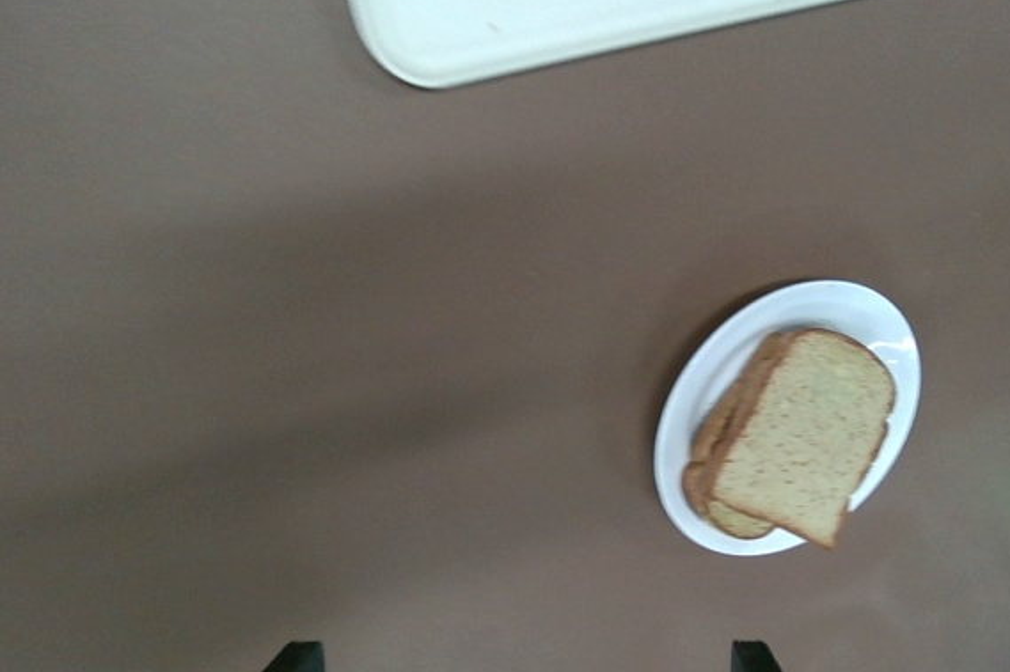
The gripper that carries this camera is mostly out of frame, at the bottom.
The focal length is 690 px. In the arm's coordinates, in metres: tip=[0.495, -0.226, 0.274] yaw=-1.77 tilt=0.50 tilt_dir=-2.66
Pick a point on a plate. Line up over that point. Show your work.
Plate: at (693, 429)
Spot straight below the gripper: (395, 301)
Gap right in the image ≈ 0.189 m
Gap up in the image ≈ -0.115 m
Image right, in the arm's axes = (cos(yaw), sin(yaw)) = (cos(-1.77), sin(-1.77)) = (-0.198, -0.980)
Image up, in the arm's axes = (-sin(yaw), cos(yaw)) = (0.980, -0.198)
Move = gap right · image right + gap up · image up = 0.189 · (-0.198, -0.980) + (-0.115) · (0.980, -0.198) = (-0.150, -0.162) m
Goal = tip + move = (0.495, -0.226) + (-0.150, -0.162) = (0.345, -0.388) m
Distance to move = √((-0.150)² + (-0.162)²) = 0.221 m
Lined up already (within 0.02 m)? 0.221 ≥ 0.02, so no
